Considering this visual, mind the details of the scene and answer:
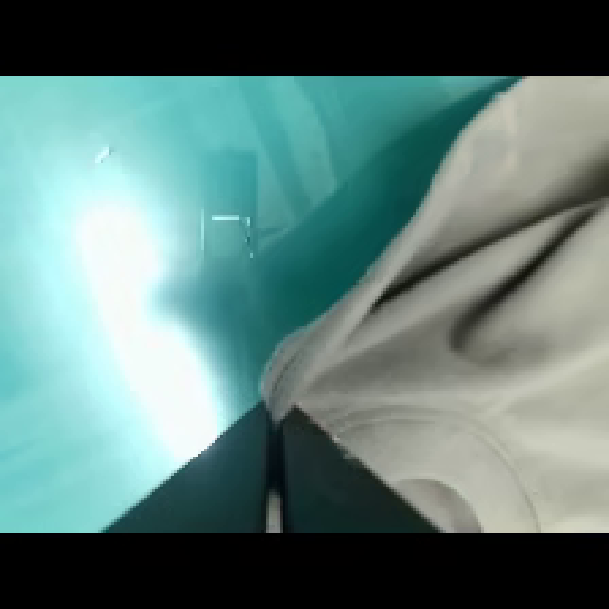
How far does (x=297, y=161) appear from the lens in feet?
0.819

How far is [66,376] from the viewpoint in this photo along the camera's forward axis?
0.259m

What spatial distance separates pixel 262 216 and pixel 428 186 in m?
0.065

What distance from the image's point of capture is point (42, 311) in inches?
9.99

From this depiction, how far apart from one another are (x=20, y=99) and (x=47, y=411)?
120mm

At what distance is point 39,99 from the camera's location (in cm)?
23.9

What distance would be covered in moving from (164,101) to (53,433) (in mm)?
138

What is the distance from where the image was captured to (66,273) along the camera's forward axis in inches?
9.90

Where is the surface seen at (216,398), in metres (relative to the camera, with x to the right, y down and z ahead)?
(-0.027, 0.034, 0.264)

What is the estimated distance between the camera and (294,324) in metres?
0.261

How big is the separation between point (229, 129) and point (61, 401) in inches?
4.96

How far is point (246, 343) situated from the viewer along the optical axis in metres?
0.261

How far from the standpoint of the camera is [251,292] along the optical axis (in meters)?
0.258

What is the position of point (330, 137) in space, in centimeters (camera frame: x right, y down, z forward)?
(1.8, -6.8, 24.9)

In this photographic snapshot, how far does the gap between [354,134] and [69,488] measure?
182 mm

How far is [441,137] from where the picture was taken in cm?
25.1

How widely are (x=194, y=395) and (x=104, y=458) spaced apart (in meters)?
0.045

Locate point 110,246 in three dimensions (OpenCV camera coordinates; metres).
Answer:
(-0.067, -0.027, 0.251)
